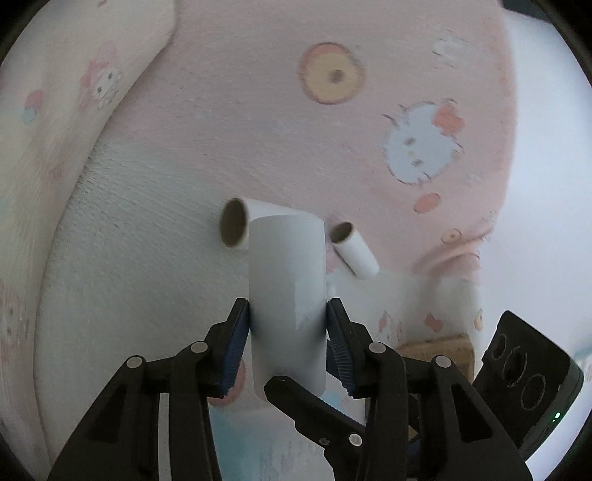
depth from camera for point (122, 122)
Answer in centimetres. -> approx. 12.3 cm
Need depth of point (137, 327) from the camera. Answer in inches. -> approx. 5.0 in
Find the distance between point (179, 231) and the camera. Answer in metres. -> approx. 0.173 m
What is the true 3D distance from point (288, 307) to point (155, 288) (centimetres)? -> approx. 10.9 cm
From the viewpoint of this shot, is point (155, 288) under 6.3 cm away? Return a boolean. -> false
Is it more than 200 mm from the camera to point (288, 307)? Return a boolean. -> false
